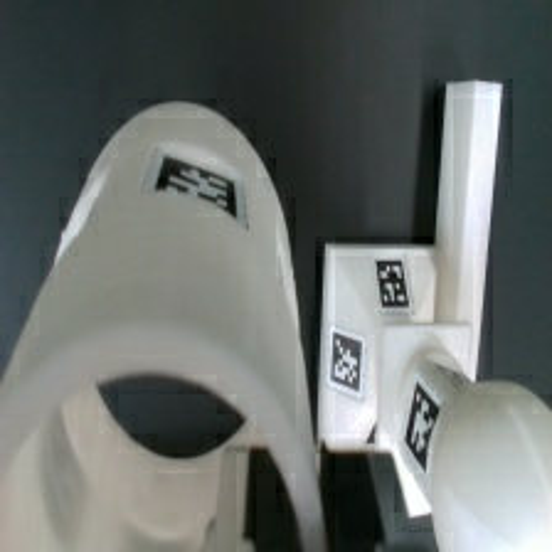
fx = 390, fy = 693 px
Question: Which is closer to the camera if you compare the spot at (82, 144) and the spot at (299, 282)?
Options: the spot at (299, 282) | the spot at (82, 144)
Answer: the spot at (82, 144)

Question: How far back from the lens is the spot at (50, 235)?
Options: 23.1 centimeters | 48.1 centimeters
Answer: 23.1 centimeters

Question: Distance of the spot at (535, 232) from the lens?
Options: 31.0 centimeters | 61.8 centimeters
Answer: 31.0 centimeters

